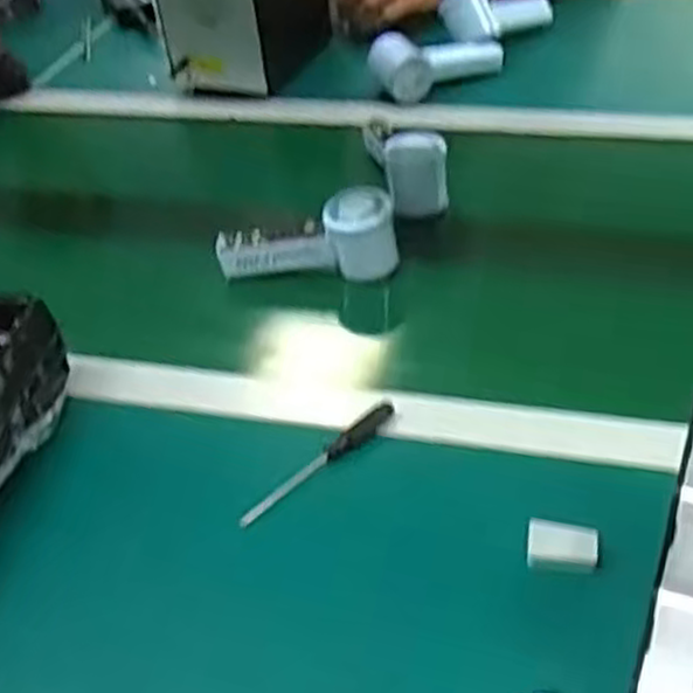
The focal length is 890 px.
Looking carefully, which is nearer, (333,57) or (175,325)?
(333,57)

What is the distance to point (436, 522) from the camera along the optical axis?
619 millimetres

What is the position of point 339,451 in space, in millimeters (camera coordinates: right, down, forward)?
(-5, 71, 601)

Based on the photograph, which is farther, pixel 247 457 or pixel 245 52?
pixel 245 52

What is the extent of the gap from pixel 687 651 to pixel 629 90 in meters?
0.868

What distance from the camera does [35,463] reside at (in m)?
0.617

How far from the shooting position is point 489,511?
0.617 m

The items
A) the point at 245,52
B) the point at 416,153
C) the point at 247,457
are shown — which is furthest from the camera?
the point at 245,52

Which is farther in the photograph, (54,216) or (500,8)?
(54,216)

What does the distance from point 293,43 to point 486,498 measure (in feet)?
2.253

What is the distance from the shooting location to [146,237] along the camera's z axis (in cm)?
188.9

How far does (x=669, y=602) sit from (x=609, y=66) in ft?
3.005

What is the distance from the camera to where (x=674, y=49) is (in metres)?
1.152

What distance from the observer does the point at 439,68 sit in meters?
1.009

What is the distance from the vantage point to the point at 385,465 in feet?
2.019

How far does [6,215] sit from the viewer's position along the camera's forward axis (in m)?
1.809

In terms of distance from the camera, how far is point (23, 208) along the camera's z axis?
1.815 m

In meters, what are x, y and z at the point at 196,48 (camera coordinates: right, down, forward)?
(-0.171, -0.343, 1.049)

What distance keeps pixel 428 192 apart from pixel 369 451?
30.4 cm

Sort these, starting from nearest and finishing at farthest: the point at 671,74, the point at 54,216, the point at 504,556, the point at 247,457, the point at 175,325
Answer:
the point at 504,556 → the point at 247,457 → the point at 671,74 → the point at 175,325 → the point at 54,216

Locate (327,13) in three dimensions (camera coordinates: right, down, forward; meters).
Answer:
(-0.023, -0.420, 1.140)

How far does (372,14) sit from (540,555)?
2.746ft

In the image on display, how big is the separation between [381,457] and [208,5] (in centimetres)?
62.1
